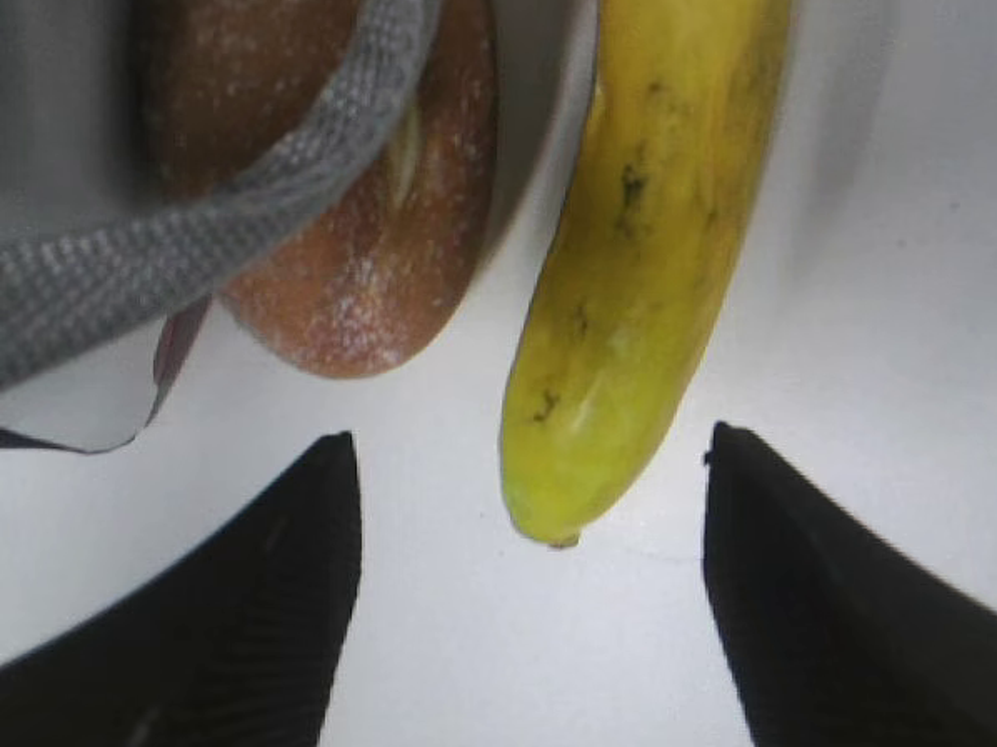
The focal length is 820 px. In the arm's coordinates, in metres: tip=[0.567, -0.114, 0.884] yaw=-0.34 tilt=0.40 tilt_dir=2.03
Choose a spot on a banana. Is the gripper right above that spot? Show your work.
Banana: pixel (694, 17)
Where the gripper would land: (601, 395)
Gap right in the image ≈ 0.018 m
Gap up in the image ≈ 0.075 m
Image right, in the arm's axes = (cos(yaw), sin(yaw)) = (cos(-0.34), sin(-0.34)) = (0.943, -0.333)
Image up, in the arm's axes = (-sin(yaw), cos(yaw)) = (0.333, 0.943)
Move = gap right · image right + gap up · image up = 0.018 · (0.943, -0.333) + 0.075 · (0.333, 0.943) = (0.042, 0.065) m
Target = tip + move = (0.567, -0.114) + (0.042, 0.065) = (0.609, -0.049) m
Distance to move = √(0.042² + 0.065²) = 0.077 m
Lined up (within 0.02 m)? 0.077 ≥ 0.02, so no
